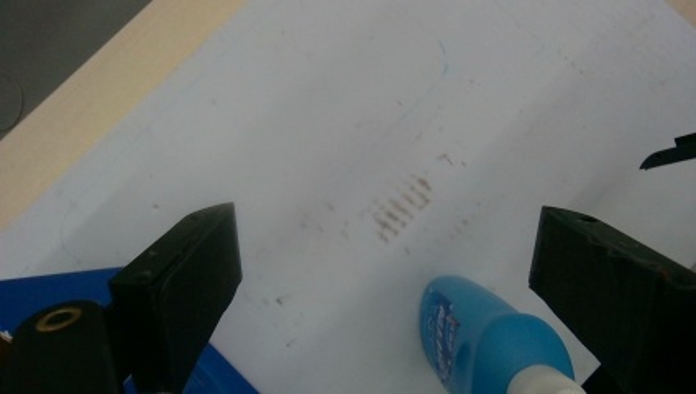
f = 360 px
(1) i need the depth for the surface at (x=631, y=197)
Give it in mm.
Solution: 344 mm.
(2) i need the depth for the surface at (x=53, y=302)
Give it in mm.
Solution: 236 mm.
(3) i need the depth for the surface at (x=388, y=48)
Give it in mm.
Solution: 362 mm.
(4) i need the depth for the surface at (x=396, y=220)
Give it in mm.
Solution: 347 mm.
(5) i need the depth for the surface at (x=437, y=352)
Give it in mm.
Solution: 272 mm.
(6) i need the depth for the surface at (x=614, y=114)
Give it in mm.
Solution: 351 mm.
